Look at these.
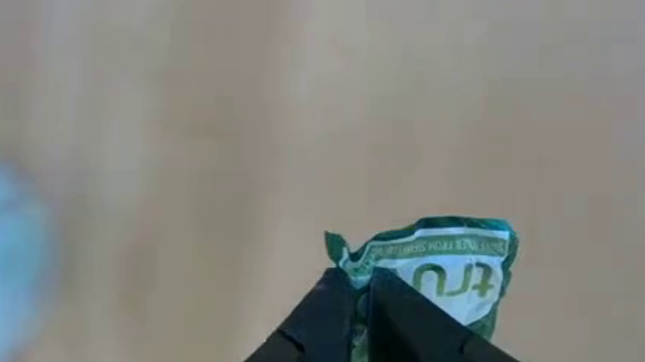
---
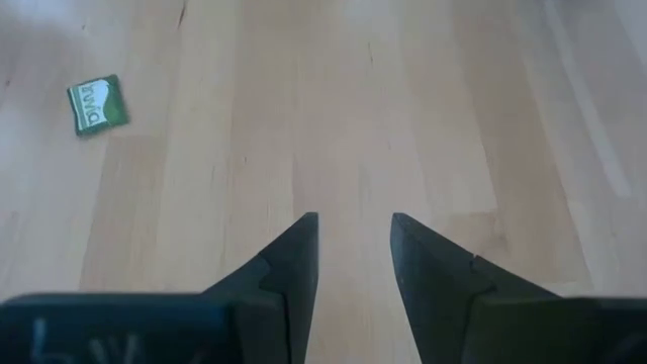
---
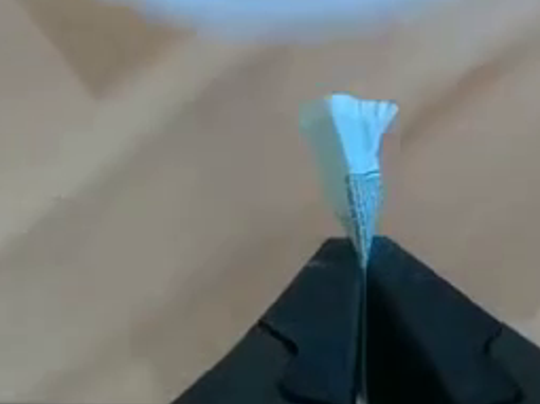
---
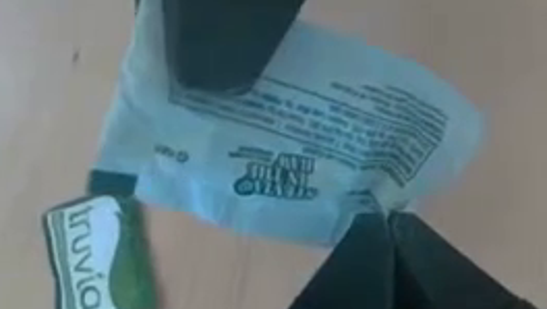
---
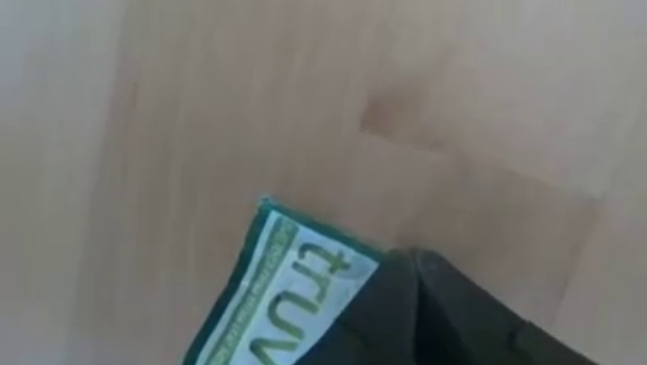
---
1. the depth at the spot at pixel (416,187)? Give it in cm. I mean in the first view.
The camera is 18 centimeters from the spot at pixel (416,187).
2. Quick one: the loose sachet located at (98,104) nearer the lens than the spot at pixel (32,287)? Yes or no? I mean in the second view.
no
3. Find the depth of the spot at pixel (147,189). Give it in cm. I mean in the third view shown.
Somewhere near 16 centimeters.
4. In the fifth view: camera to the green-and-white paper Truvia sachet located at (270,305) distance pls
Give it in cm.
Around 10 centimeters.
